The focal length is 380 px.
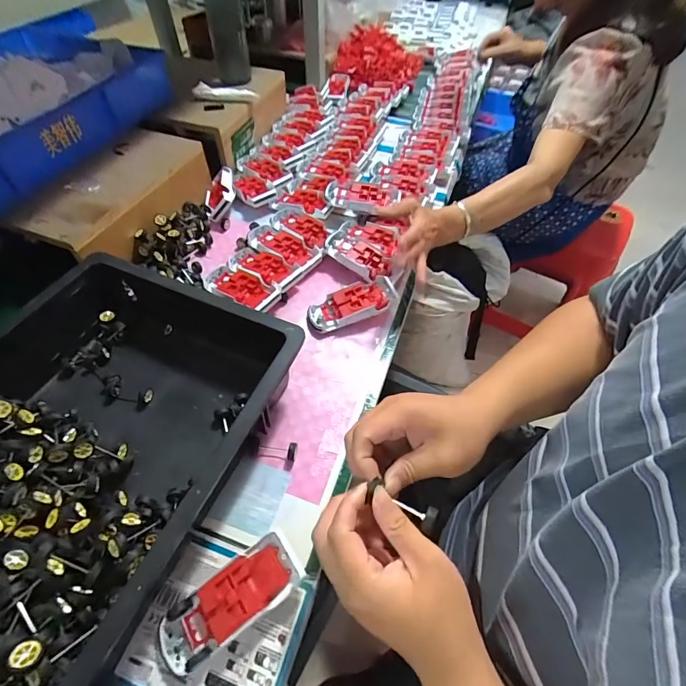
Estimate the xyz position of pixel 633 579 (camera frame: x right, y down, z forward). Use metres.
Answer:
(0.172, 0.140, 0.223)

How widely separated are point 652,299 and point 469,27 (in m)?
1.54

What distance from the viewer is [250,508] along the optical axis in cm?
40.5

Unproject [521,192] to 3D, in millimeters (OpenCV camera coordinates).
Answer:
(282, -236, 593)

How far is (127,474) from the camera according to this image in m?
0.41

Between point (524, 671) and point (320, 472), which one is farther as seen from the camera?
point (320, 472)

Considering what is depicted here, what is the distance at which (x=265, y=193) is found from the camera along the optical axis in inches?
26.12

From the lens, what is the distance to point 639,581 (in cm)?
21.8

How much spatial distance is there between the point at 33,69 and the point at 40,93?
0.089ft

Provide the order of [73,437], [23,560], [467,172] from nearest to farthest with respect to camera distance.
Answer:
1. [23,560]
2. [73,437]
3. [467,172]

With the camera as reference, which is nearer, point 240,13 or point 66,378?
point 66,378

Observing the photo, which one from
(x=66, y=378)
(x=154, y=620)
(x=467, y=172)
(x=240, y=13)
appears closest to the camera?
(x=154, y=620)

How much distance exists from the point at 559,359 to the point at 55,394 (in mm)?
582

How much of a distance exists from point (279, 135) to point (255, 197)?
23.7 cm

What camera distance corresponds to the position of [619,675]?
210mm

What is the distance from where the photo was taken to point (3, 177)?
1.643ft

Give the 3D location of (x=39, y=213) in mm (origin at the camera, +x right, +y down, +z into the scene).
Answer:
(-426, -182, 529)

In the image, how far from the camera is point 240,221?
2.232ft

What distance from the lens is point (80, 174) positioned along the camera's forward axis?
0.57 meters

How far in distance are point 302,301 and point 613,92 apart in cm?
63.8

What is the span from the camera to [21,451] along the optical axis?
0.35m

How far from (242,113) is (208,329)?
499 millimetres

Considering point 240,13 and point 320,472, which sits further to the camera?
point 240,13
